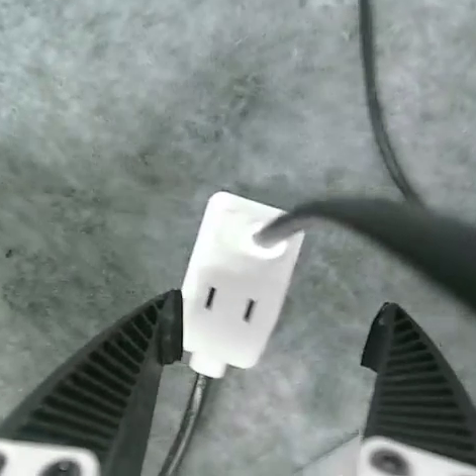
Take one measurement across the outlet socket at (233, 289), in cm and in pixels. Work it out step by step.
True size ≈ 5.7 cm
Edges: (206, 375), (261, 203)
Apparent size = √((261 - 206)² + (375 - 203)²) = 181 px
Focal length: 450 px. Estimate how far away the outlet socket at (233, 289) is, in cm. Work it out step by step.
Distance = focal length · true size / apparent size = 450 · 5.7 / 181 = 14.2 cm
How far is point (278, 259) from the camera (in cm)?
13.6
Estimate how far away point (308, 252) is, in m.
0.152
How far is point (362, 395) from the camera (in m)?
0.153
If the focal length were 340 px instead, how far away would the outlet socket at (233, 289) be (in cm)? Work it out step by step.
Distance = focal length · true size / apparent size = 340 · 5.7 / 181 = 10.7 cm
